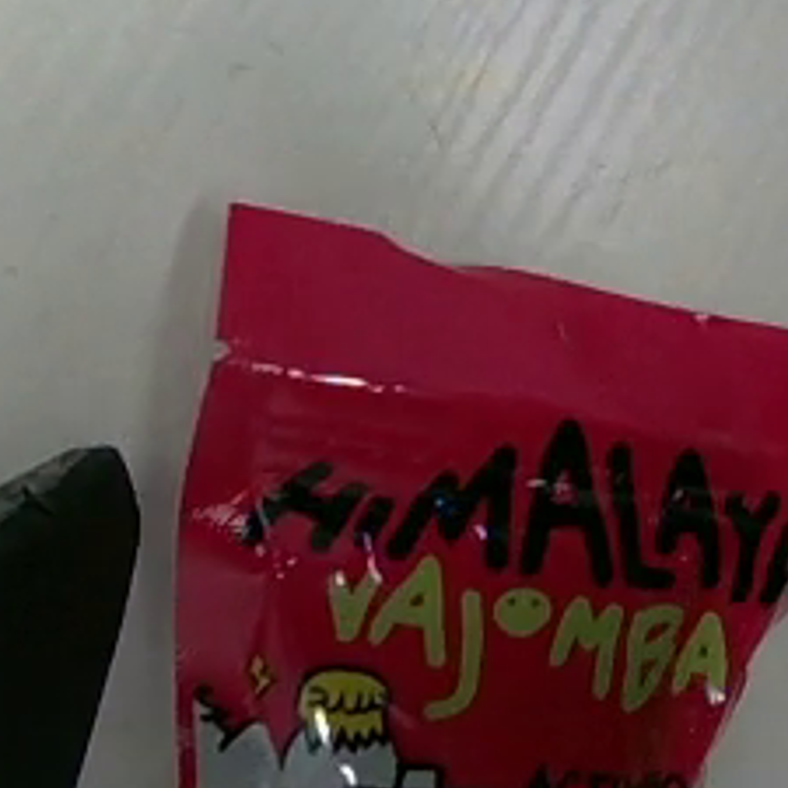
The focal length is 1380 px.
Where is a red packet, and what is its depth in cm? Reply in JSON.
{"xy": [506, 516], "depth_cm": 16.0}
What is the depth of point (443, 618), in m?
0.16
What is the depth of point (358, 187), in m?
0.16
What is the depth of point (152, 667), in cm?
16.5
